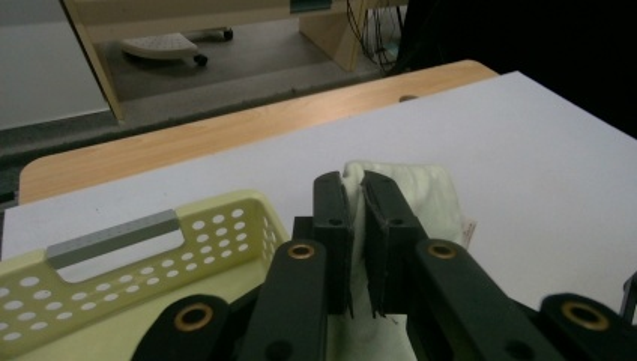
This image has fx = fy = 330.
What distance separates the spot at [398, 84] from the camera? 58.8 cm
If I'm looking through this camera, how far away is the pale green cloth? 12.5 cm
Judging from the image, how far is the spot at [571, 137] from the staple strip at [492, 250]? I don't see any staple strip in this image.
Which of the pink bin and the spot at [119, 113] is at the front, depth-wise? I can't spot any pink bin.
